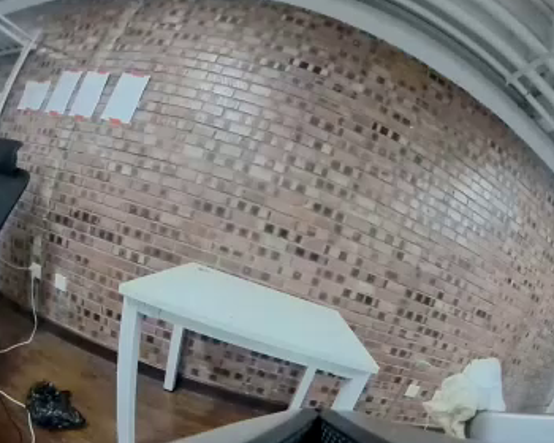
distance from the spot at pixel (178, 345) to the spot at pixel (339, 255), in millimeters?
About 974 mm
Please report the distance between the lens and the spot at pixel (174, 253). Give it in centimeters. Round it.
About 121 cm
